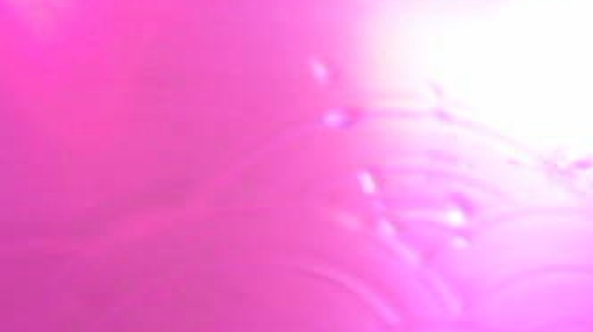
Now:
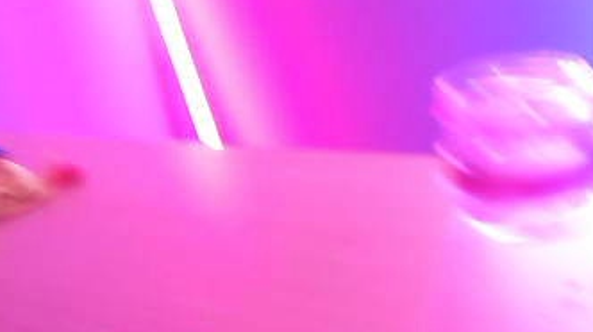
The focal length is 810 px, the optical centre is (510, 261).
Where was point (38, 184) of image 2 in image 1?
out of view
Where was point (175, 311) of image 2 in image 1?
out of view
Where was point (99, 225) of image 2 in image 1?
out of view
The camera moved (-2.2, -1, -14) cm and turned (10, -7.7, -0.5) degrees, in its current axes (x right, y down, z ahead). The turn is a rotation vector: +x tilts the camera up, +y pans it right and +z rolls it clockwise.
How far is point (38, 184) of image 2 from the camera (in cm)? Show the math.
Match in image 1: out of view, so can't triangulate
Depth by eye ≈ 85.9 cm
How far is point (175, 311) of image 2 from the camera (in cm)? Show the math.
Match in image 1: out of view, so can't triangulate
Depth by eye ≈ 58.7 cm
